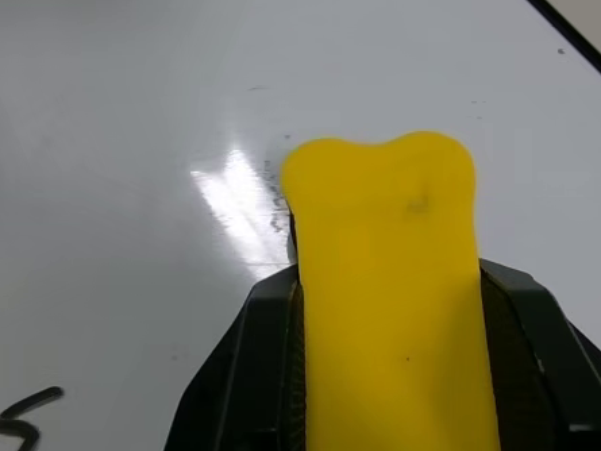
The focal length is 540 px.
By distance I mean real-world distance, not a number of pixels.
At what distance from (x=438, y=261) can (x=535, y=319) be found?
0.02 metres

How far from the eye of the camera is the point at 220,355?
0.237 ft

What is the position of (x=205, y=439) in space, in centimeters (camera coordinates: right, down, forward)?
(-1.1, 2.4, 6.1)

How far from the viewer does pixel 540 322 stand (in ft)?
0.23

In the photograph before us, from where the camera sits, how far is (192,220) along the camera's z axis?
0.11 metres

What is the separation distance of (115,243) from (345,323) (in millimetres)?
53

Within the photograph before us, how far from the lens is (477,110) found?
0.12m

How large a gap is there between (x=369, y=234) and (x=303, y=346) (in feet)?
0.08

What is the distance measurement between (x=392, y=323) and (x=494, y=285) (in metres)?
0.02

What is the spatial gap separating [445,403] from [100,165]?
0.282 ft

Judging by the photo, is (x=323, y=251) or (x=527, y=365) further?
(x=323, y=251)

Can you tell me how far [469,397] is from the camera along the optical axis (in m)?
0.08

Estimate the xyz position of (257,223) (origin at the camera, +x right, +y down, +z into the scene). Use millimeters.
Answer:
(-9, 0, 113)

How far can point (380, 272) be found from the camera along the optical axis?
0.295 feet

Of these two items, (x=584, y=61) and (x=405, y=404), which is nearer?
(x=405, y=404)

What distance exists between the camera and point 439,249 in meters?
0.09

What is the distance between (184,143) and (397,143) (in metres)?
0.05

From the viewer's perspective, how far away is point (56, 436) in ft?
0.31

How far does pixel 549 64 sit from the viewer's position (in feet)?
0.41

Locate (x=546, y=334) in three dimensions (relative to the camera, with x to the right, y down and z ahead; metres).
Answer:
(0.032, 0.014, 0.068)
